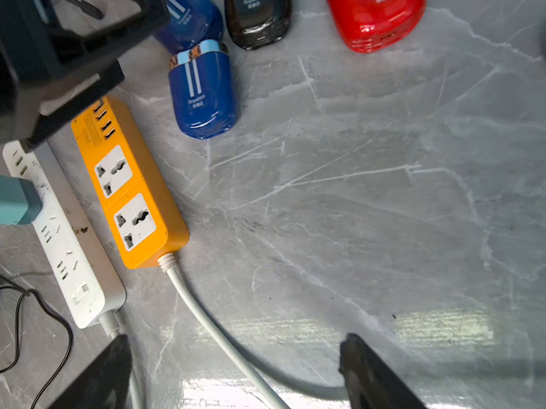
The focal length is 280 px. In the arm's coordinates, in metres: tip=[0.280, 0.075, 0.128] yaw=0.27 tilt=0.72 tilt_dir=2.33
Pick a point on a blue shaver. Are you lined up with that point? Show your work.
Blue shaver: at (200, 75)
Going straight down, the gripper lands at: (300, 291)
Error right in the image ≈ -0.068 m
Error up in the image ≈ 0.155 m
Image right, in the arm's axes = (cos(yaw), sin(yaw)) = (cos(0.27), sin(0.27)) = (0.964, 0.267)
Image up, in the arm's axes = (-sin(yaw), cos(yaw)) = (-0.267, 0.964)
Move = error right × image right + error up × image up = -0.068 × (0.964, 0.267) + 0.155 × (-0.267, 0.964) = (-0.107, 0.131) m
New position = tip + move = (0.280, 0.075) + (-0.107, 0.131) = (0.173, 0.206) m
Distance to move = √((-0.107)² + 0.131²) = 0.169 m
Lined up (within 0.02 m)? 0.169 ≥ 0.02, so no
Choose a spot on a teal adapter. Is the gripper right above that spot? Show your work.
Teal adapter: at (3, 197)
Going straight down, the gripper lands at: (300, 291)
Error right in the image ≈ -0.254 m
Error up in the image ≈ 0.067 m
Image right, in the arm's axes = (cos(yaw), sin(yaw)) = (cos(0.27), sin(0.27)) = (0.964, 0.267)
Image up, in the arm's axes = (-sin(yaw), cos(yaw)) = (-0.267, 0.964)
Move = error right × image right + error up × image up = -0.254 × (0.964, 0.267) + 0.067 × (-0.267, 0.964) = (-0.263, -0.003) m
New position = tip + move = (0.280, 0.075) + (-0.263, -0.003) = (0.017, 0.072) m
Distance to move = √((-0.263)² + (-0.003)²) = 0.263 m
Lined up (within 0.02 m)? 0.263 ≥ 0.02, so no
